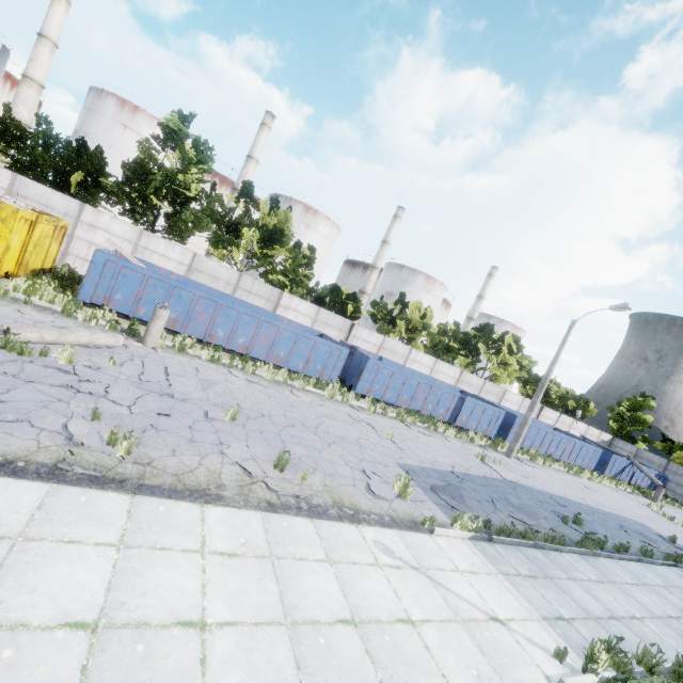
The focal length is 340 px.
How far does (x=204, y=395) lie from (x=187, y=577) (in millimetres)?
6252

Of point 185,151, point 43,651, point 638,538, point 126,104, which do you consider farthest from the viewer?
point 126,104

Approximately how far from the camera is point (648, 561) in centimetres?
1220

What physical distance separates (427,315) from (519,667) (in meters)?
26.7

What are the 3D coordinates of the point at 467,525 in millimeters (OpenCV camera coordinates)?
(3153, 4590, 8516)

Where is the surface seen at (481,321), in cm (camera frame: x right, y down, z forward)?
(3069, -432, 7469)

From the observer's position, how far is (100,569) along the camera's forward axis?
380cm

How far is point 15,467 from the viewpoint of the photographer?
4.63 metres

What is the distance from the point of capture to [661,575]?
37.8 ft

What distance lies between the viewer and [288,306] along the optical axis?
2347 cm

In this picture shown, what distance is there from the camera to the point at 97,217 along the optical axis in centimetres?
1850

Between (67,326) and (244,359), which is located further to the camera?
(244,359)

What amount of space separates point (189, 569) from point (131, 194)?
22.7m

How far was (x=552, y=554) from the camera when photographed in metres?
9.42

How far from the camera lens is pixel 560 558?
9.38 meters

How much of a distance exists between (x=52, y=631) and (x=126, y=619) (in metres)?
0.59

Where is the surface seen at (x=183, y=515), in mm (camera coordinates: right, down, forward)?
(-2353, 2591, 5070)

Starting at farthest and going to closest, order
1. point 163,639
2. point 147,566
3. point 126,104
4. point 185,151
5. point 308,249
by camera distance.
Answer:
1. point 126,104
2. point 308,249
3. point 185,151
4. point 147,566
5. point 163,639

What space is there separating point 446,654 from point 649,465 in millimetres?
48314

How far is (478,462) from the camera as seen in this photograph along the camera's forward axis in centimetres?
1608

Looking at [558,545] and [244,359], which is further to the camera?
[244,359]

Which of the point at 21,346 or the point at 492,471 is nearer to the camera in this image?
the point at 21,346

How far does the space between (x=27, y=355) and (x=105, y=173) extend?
2108cm
